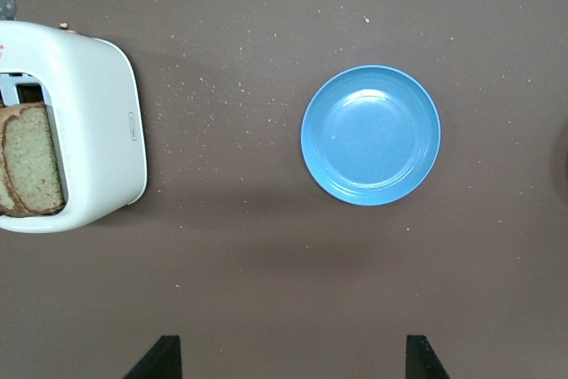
Which side of the image would the white toaster move toward on its way to the blue plate near (371, 124), the left or the right?
A) left B) right
B
Which direction in the image, down or up, should the bread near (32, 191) be moved toward the white toaster?
A) up B) down
A
What horizontal direction, left or right, takes the bread to the blue plate near (371, 124) in this picture?
A) left B) right
B
The bread stays put; to reach it, must the blue plate near (371, 124) move farther from the camera or closer to it?
A) closer B) farther
A
Within the camera frame, is the bread situated up or down from the blue plate near (371, 124)?
A) up B) down
B
Would the fingertips end up beyond the white toaster if the gripper moved forward exactly 40 centimeters?
A) Yes B) No
A
